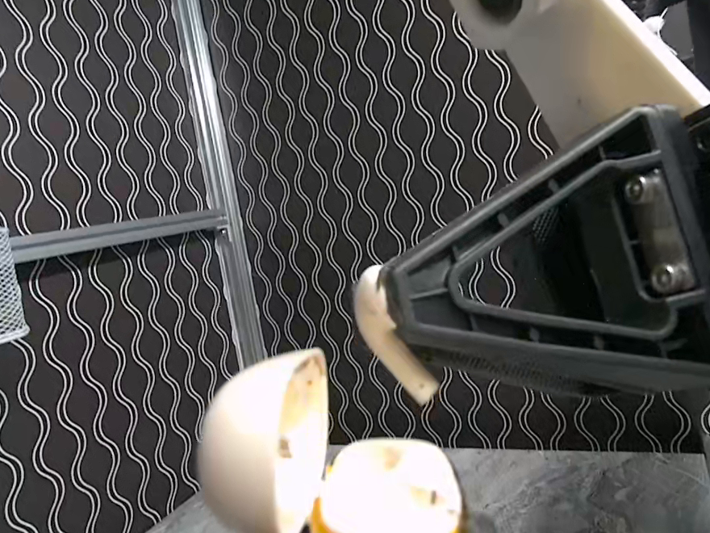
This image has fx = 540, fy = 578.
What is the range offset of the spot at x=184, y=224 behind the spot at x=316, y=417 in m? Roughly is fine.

0.84

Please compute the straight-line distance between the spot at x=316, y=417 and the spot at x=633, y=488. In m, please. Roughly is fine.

0.67

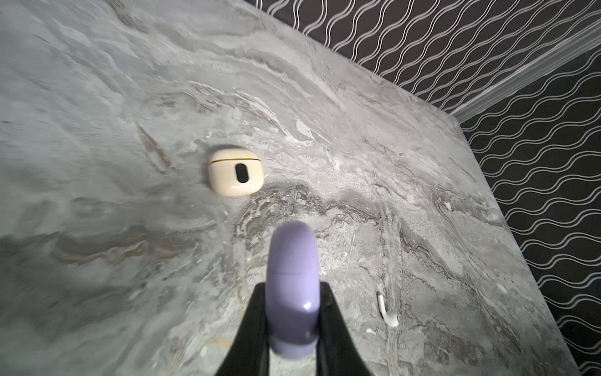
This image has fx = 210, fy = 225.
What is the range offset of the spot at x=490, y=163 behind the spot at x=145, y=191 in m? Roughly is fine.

0.49

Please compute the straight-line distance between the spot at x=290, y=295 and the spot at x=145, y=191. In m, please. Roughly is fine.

0.17

